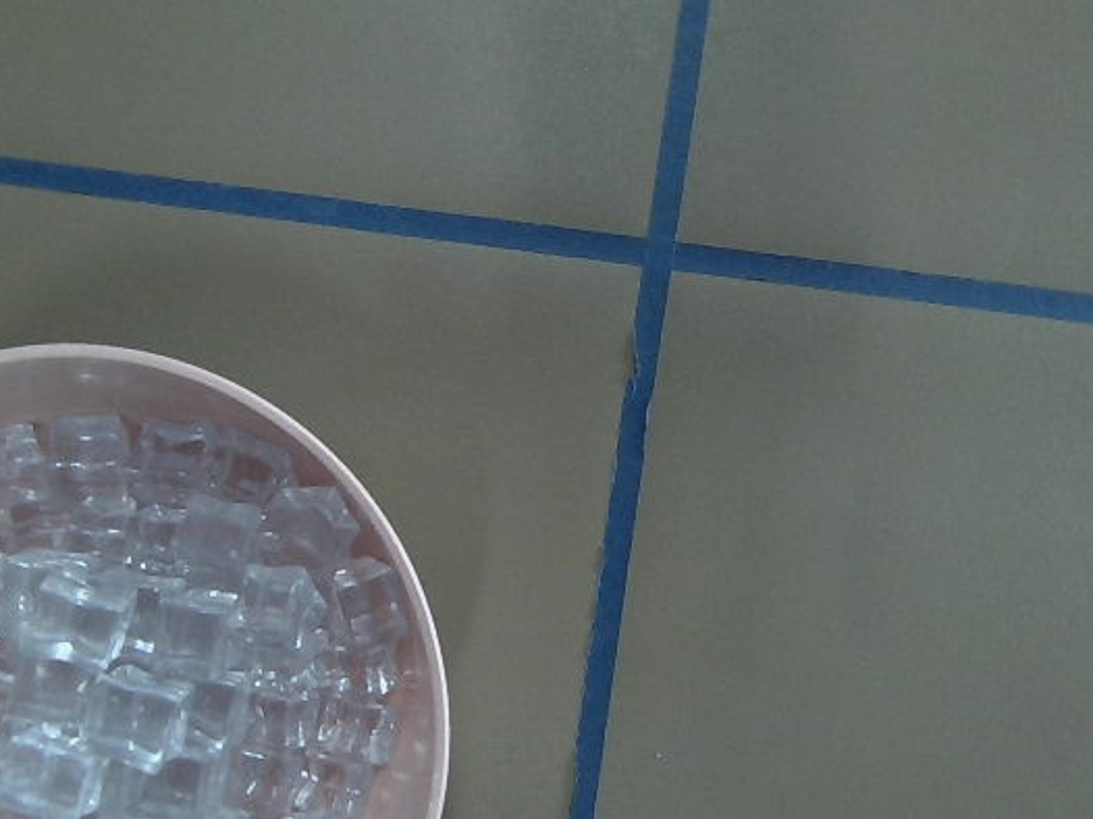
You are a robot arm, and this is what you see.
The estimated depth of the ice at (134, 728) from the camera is 0.297m.
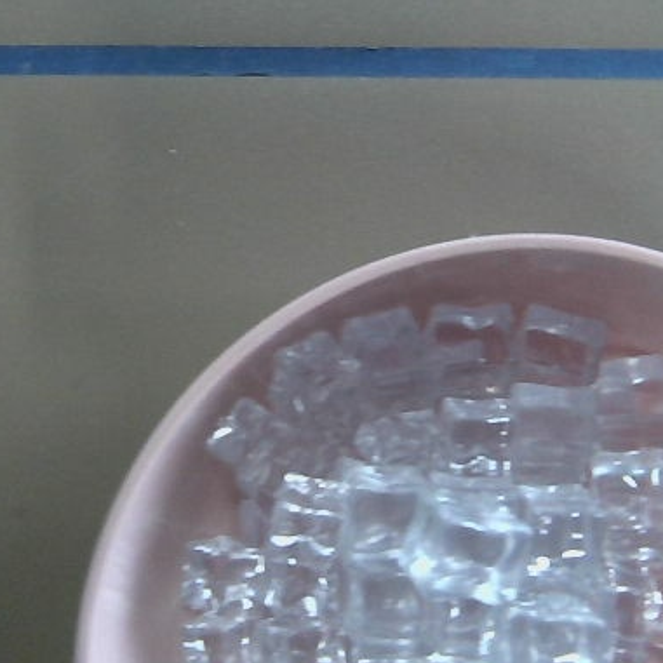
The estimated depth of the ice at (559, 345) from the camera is 0.234m.
